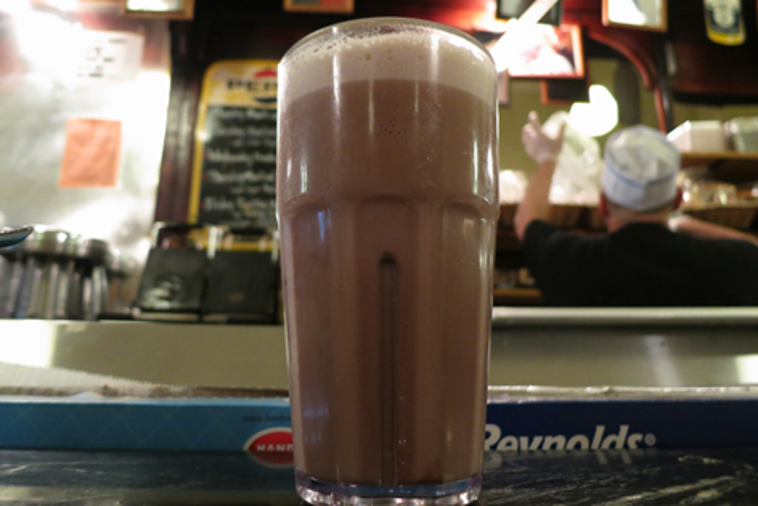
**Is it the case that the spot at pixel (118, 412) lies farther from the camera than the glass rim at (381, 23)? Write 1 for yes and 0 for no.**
1

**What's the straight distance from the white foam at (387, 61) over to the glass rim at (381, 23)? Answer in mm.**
17 mm

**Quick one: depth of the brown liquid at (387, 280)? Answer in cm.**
24.8 cm

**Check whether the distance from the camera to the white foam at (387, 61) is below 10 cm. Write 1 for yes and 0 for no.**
0

